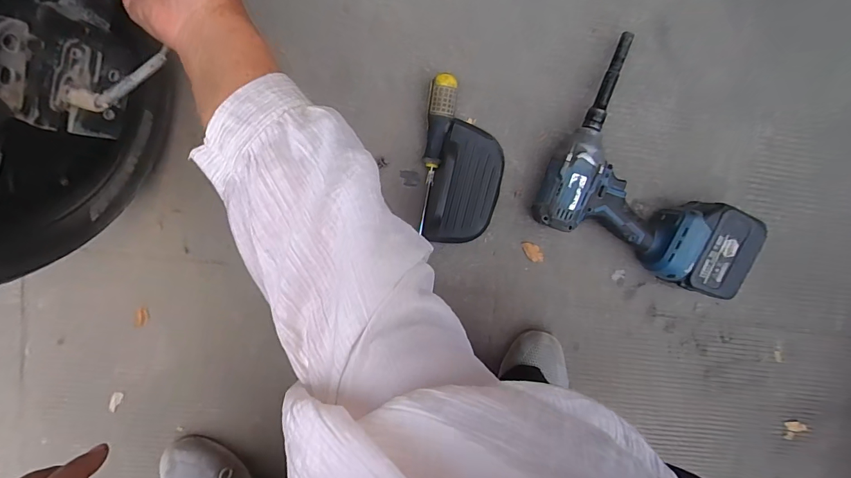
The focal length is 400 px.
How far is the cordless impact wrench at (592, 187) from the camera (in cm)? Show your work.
Edges: (563, 141), (761, 249)
Actual size across the view ~ 27.9 cm
Size in the image = sqrt((761 - 563)**2 + (249 - 141)**2) = 226 px
Depth = focal length * actual size / size in the image = 400 * 27.9 / 226 = 49.4 cm
